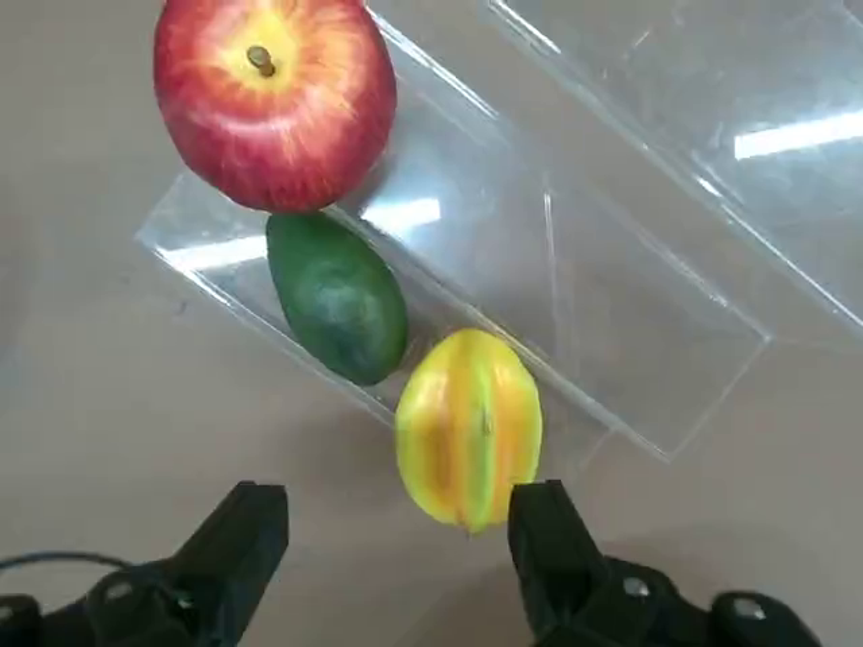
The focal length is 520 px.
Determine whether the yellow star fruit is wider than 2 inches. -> Yes.
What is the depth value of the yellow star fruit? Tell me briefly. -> About 9.7 inches.
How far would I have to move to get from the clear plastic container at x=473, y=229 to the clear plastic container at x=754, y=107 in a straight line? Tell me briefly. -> About 7.5 inches apart.
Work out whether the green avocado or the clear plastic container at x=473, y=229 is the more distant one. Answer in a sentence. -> The clear plastic container is further away.
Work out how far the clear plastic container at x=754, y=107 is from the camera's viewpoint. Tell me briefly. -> Close to 12.6 inches.
